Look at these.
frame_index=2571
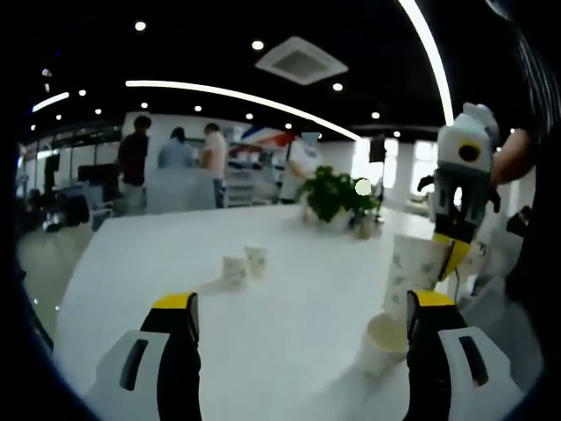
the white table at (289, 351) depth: 240 mm
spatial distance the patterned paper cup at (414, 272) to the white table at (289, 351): 224 mm
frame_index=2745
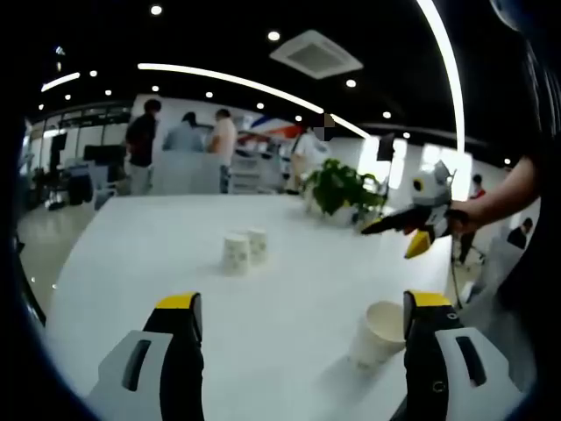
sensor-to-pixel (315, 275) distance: 452 mm
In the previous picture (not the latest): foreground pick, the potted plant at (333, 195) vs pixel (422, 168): the potted plant at (333, 195)
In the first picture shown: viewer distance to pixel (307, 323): 308 mm
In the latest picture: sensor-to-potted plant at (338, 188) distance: 798 mm
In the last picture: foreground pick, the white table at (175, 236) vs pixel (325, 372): pixel (325, 372)
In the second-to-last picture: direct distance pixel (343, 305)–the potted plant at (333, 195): 508 mm
